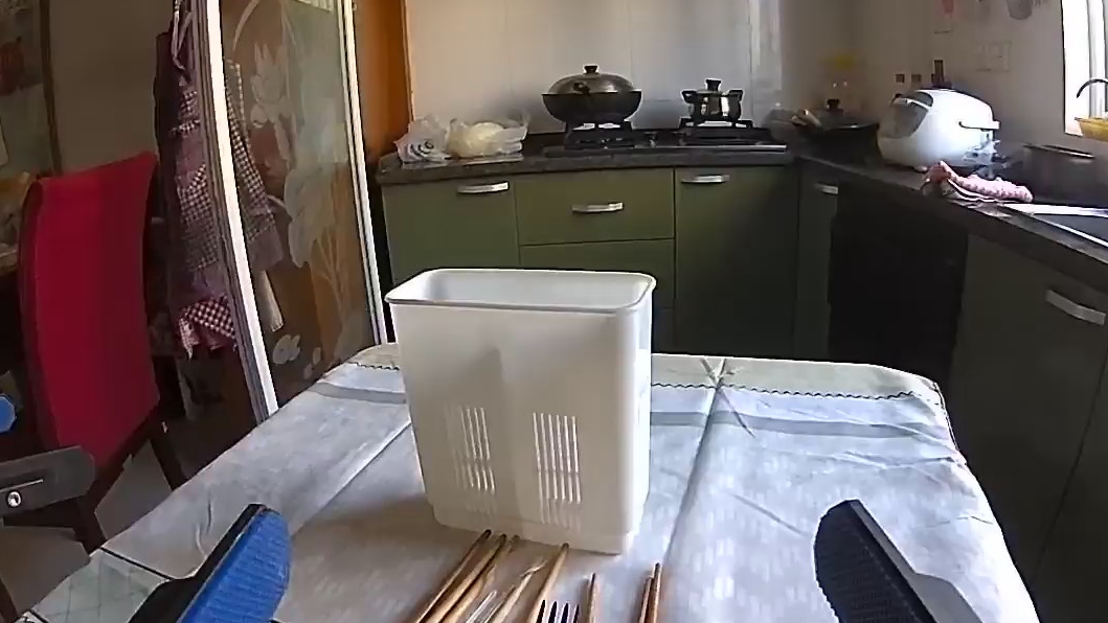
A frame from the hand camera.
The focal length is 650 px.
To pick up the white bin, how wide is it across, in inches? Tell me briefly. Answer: Close to 5.5 inches.
